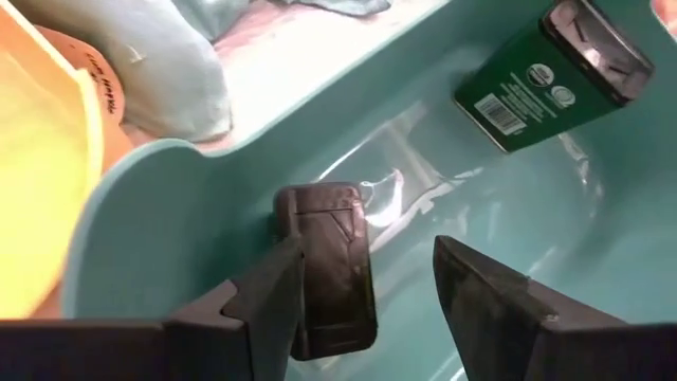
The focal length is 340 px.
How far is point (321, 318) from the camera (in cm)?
12.0
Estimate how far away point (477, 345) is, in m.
0.078
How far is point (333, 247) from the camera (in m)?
0.126
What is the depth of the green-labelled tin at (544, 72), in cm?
17.3
